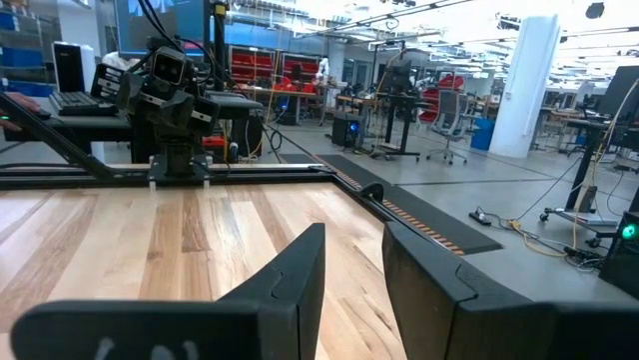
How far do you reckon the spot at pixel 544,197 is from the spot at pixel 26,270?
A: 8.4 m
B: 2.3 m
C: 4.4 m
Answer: C
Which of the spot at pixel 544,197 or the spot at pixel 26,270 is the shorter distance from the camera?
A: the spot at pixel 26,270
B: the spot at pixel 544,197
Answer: A
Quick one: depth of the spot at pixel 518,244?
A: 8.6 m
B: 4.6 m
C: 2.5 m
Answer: C
